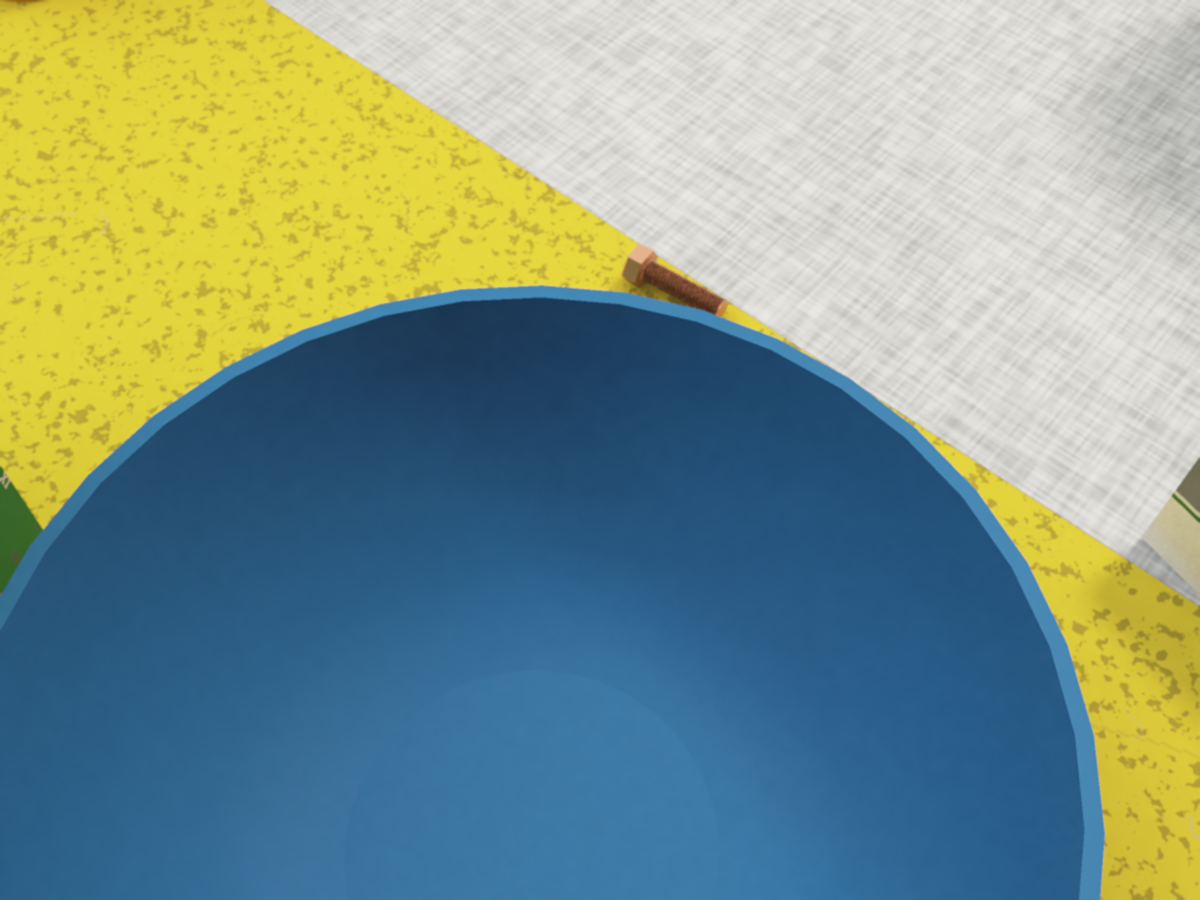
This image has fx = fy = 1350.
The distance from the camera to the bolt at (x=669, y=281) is thirty-three centimetres.
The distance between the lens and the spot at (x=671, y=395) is twenty-seven centimetres.
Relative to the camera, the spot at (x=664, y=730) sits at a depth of twenty-seven centimetres.
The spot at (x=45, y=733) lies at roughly twenty-two centimetres from the camera.
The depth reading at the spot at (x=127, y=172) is thirty-six centimetres.
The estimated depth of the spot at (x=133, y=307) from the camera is thirty-three centimetres.
